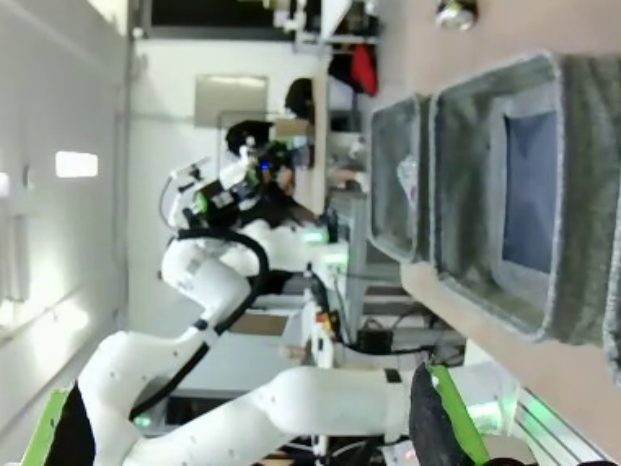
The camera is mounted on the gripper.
Camera distance of the surface at (509, 349)?
64 cm.
Work out whether the surface at (74, 96) or the surface at (313, 87) is the more distant one.
The surface at (74, 96).
I need to know: is the surface at (114, 370) nearer the camera than the surface at (320, 57) is? Answer yes or no.
Yes.
How far are the surface at (313, 87) and the surface at (74, 96) from each other?
239 cm.
Tell me which of the surface at (207, 77) and the surface at (618, 245) sits nearer to the lens.
The surface at (618, 245).
